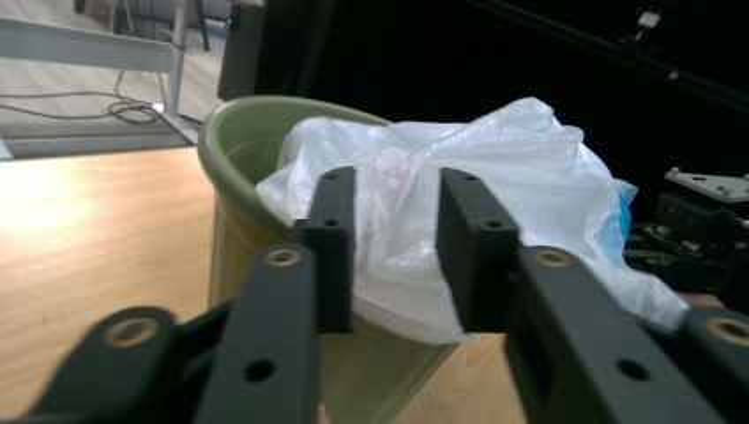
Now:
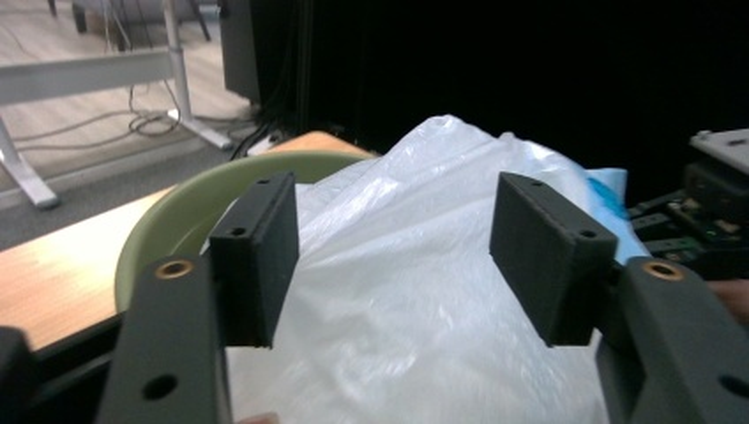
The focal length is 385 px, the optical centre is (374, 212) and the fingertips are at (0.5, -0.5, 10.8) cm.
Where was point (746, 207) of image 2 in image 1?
[710, 227]
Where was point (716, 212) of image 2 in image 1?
[683, 234]
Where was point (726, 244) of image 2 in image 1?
[692, 257]
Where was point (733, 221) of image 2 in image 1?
[697, 241]
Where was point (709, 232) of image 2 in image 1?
[679, 248]
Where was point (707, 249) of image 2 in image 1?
[678, 259]
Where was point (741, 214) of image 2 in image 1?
[704, 234]
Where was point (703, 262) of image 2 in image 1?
[674, 269]
